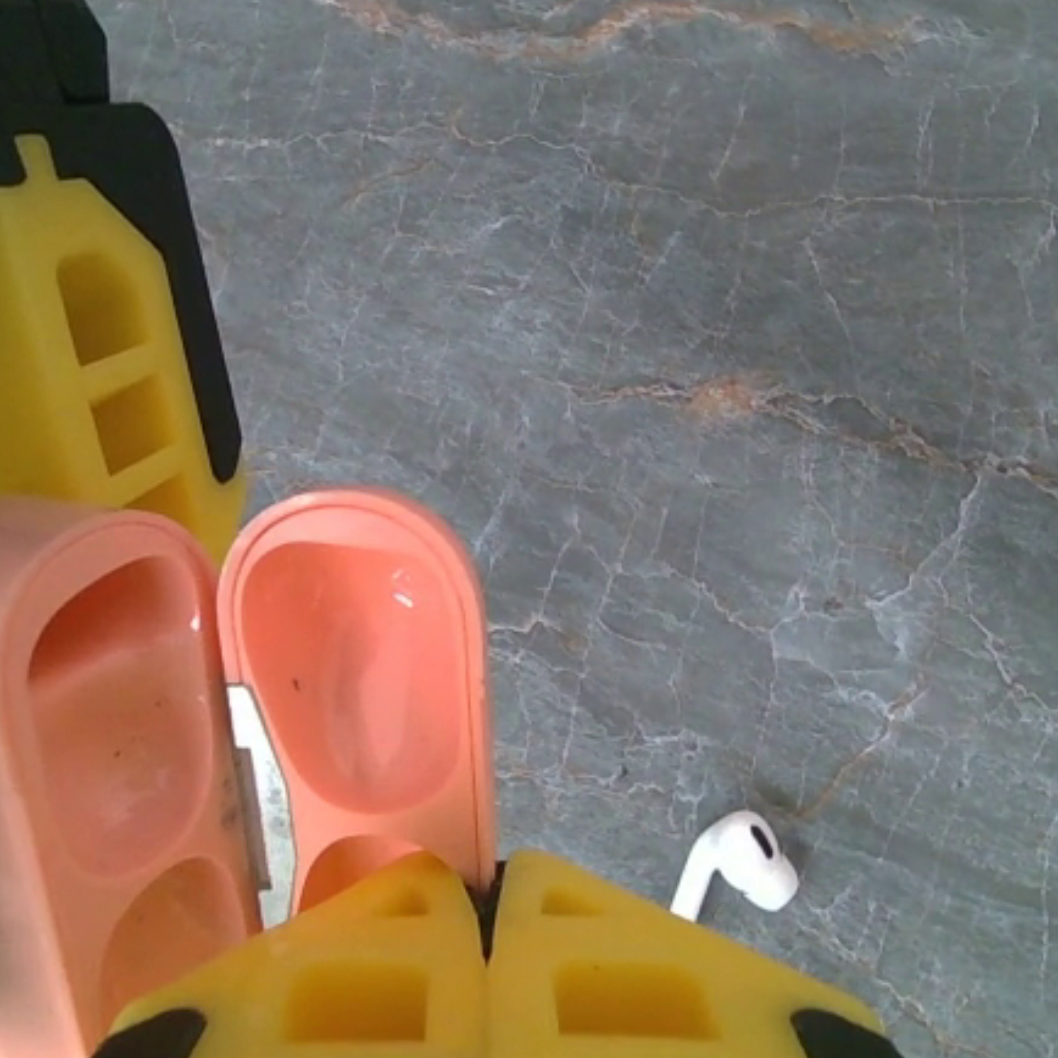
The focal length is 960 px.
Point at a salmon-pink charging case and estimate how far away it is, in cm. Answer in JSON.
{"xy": [42, 652], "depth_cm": 7.3}
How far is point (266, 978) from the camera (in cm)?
6.7
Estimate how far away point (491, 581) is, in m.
0.248
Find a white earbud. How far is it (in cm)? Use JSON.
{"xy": [737, 847], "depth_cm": 20.7}
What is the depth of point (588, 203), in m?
0.257
